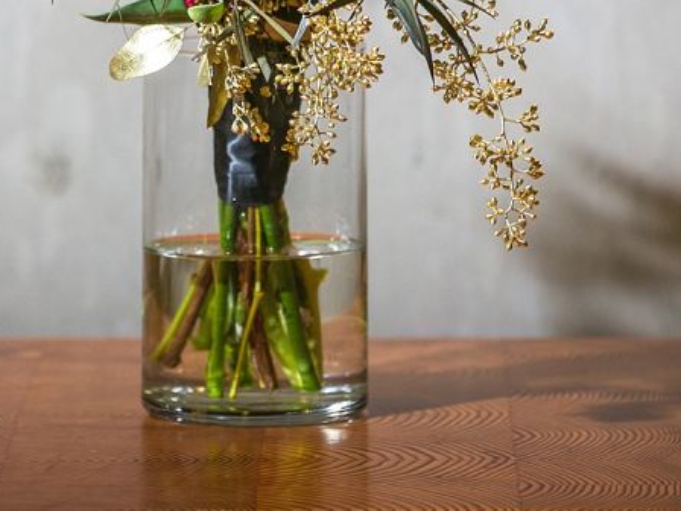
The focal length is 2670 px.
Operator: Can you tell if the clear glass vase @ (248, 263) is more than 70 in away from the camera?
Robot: No
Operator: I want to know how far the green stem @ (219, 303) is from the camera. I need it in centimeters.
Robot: It's about 121.3 cm away.
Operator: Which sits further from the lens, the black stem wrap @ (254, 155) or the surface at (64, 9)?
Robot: That's the surface at (64, 9).
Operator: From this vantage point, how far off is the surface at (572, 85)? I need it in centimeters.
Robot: It's 155.5 cm away.
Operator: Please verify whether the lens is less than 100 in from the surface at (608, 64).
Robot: Yes
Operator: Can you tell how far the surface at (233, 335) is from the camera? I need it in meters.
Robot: Its depth is about 1.216 m.
